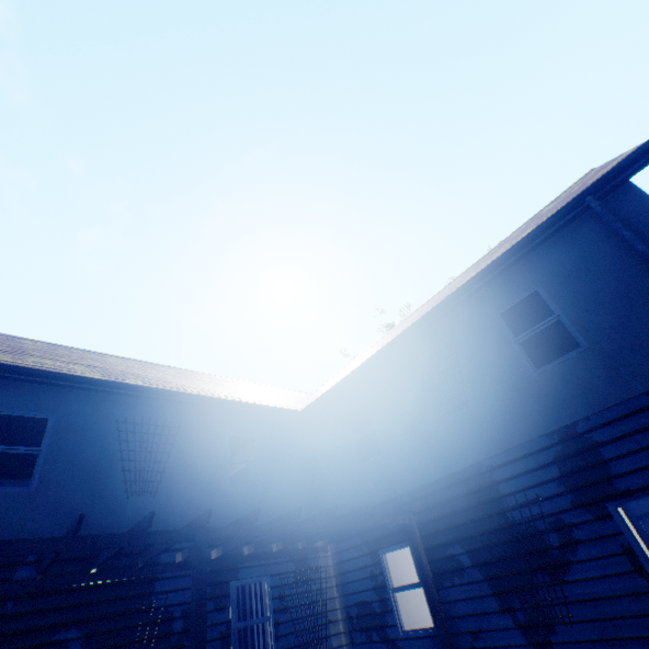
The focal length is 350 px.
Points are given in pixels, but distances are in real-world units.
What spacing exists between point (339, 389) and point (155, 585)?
20.8 ft

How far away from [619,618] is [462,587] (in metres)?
2.44

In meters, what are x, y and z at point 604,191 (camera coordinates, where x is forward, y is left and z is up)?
(6.56, -5.05, 2.38)

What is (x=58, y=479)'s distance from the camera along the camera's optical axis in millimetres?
6798

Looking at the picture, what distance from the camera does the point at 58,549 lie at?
3.96 metres

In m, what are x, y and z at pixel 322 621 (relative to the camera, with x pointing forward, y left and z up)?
(8.32, 0.05, -7.22)

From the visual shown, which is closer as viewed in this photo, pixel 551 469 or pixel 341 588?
pixel 551 469

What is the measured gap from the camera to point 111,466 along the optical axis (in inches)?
295

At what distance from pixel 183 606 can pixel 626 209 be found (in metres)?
11.2

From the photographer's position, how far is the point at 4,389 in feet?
23.4

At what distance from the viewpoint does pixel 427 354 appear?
8.75 meters

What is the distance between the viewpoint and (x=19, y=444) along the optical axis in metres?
9.37

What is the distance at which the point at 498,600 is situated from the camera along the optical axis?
6.15 meters

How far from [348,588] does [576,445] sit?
21.1 ft

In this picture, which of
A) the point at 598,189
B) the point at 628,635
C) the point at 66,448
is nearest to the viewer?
the point at 628,635

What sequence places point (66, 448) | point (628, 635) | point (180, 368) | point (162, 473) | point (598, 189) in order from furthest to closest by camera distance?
point (180, 368), point (162, 473), point (66, 448), point (598, 189), point (628, 635)

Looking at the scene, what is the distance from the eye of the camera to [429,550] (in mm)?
7335

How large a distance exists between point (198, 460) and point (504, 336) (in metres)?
7.79

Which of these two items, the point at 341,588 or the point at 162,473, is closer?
the point at 162,473

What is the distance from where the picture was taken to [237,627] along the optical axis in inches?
284

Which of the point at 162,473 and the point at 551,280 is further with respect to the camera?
the point at 162,473

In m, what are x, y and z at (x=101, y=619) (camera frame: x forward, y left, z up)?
(5.99, 3.98, -5.28)

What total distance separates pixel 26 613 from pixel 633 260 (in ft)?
38.3
